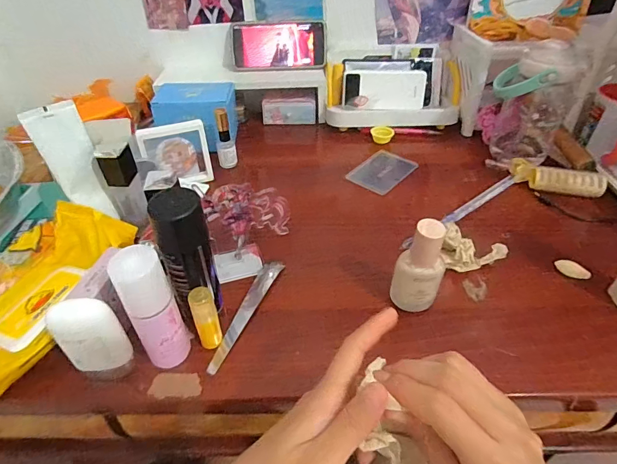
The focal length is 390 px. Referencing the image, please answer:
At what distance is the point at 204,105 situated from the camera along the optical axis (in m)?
0.578

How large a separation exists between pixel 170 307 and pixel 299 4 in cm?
56.5

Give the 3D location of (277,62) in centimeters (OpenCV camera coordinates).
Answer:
(-5.6, -30.7, 69.2)

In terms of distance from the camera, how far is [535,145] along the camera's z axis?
0.604m

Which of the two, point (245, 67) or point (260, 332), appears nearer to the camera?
point (260, 332)

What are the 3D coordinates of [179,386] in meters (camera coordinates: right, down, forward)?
(-0.116, 0.136, 0.359)

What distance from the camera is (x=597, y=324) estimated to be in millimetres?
412

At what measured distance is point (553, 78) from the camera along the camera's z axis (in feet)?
1.630

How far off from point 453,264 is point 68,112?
44.5 centimetres

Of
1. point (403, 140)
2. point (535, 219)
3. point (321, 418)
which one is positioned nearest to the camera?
point (321, 418)

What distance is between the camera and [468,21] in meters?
0.669

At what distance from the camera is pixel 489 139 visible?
0.634 meters

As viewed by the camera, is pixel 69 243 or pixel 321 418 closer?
pixel 321 418

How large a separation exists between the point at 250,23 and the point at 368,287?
515mm

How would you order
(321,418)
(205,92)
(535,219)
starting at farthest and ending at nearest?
1. (205,92)
2. (535,219)
3. (321,418)

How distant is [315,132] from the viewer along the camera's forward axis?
722mm

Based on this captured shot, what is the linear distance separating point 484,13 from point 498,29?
3.7 centimetres

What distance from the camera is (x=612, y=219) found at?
1.668ft

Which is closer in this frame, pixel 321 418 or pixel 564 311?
pixel 321 418

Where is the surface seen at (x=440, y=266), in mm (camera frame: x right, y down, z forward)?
(123, 32, 377)

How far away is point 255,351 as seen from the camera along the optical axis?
0.382 metres

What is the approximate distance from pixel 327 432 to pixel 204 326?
0.576ft

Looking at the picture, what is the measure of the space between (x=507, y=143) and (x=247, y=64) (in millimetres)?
460
